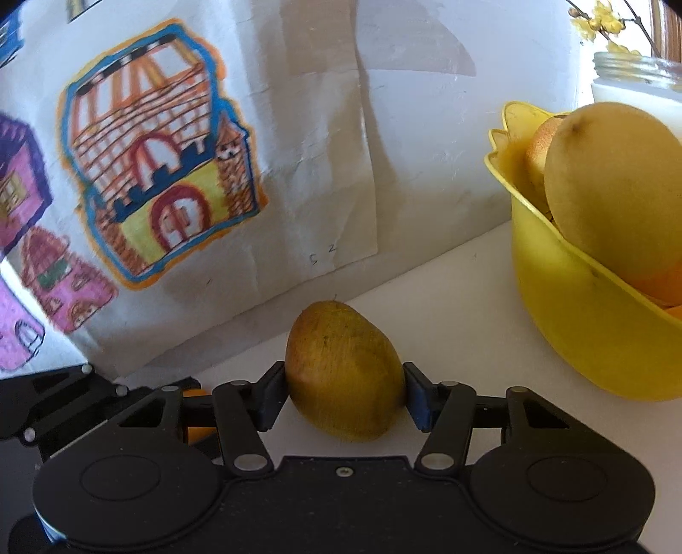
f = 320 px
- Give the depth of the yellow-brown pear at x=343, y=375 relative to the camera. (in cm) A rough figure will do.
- 11 cm.
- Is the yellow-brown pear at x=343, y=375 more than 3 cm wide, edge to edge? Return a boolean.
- True
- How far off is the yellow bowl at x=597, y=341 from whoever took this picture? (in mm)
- 101 mm.
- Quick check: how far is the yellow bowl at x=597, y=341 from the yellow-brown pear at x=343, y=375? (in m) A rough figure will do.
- 0.11 m.
